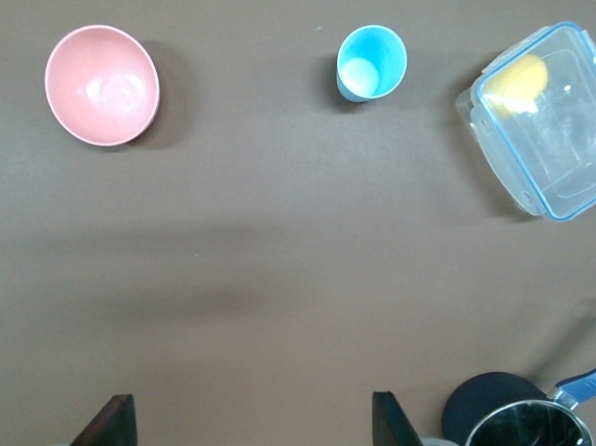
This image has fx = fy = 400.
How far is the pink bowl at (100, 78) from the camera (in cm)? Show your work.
True size ≈ 13.2 cm
Edges: (62, 125), (140, 47)
Apparent size = √((140 - 62)² + (125 - 47)²) = 110 px
Depth = focal length × true size / apparent size = 400 × 13.2 / 110 = 48.0 cm
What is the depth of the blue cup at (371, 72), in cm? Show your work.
True size ≈ 9.0 cm
Edges: (371, 25), (371, 99)
Apparent size = 99 - 25 = 74 px
Depth = focal length × true size / apparent size = 400 × 9.0 / 74 = 48.6 cm
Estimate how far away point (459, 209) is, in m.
0.545
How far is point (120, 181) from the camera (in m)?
0.540
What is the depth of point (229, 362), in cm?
58.7
